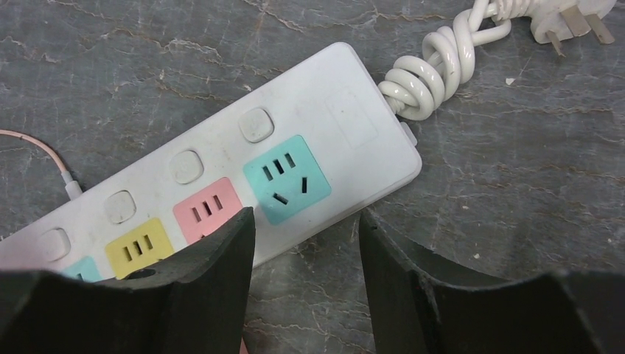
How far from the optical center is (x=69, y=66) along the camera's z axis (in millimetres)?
216

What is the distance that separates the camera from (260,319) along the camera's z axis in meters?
0.180

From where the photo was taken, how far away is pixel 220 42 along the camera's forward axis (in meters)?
0.201

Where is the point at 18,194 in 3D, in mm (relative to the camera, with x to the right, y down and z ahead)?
(-196, 11, 212)

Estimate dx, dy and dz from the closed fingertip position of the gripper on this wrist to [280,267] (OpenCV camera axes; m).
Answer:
(-0.016, 0.034, 0.032)

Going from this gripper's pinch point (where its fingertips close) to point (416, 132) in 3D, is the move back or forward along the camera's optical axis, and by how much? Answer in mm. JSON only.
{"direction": "forward", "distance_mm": 28}

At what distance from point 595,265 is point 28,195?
1.103 ft

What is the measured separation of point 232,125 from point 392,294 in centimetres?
11.0

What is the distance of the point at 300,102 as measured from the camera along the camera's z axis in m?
0.155

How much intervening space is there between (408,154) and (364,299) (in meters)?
0.083

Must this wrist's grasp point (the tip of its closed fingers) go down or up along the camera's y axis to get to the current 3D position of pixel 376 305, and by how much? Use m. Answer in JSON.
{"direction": "down", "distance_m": 0.028}

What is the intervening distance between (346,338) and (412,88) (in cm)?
13.6

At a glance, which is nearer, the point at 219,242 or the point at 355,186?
the point at 219,242

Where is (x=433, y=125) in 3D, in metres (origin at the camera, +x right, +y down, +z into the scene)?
(0.068, -0.029, 0.176)

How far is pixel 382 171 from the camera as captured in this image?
0.148m

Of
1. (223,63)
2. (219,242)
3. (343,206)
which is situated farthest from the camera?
(223,63)

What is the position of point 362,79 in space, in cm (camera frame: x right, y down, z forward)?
(2.5, -4.7, 15.2)

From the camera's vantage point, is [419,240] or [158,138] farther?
[158,138]

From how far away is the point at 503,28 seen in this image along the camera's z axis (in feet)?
0.552

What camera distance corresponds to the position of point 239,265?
0.111 meters

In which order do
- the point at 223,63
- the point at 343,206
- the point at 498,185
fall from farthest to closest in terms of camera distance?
the point at 223,63 → the point at 498,185 → the point at 343,206

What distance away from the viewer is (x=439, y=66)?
16.6cm

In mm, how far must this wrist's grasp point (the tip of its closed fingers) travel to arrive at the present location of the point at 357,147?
39

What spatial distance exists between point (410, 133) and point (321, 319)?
11.2 centimetres

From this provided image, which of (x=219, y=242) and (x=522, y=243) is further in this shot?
(x=522, y=243)

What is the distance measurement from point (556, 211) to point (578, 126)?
0.152 feet

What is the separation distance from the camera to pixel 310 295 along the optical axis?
0.177m
